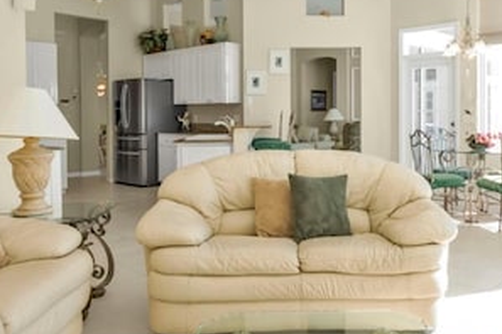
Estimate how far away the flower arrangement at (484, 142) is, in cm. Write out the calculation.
Edge pixels: (466, 141), (498, 141)
Physical size ≈ 35.5 cm
Size in pixels = 498 - 466 = 32 px
Focal length ≈ 480 px
Distance from the camera = focal length * physical size / size in pixels = 480 * 35.5 / 32 = 532.5 cm
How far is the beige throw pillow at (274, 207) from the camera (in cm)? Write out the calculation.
Edge pixels: (271, 178), (273, 237)
Physical size ≈ 36.5 cm
Size in pixels = sqrt((273 - 271)^2 + (237 - 178)^2) = 59 px
Distance from the camera = focal length * physical size / size in pixels = 480 * 36.5 / 59 = 296.9 cm
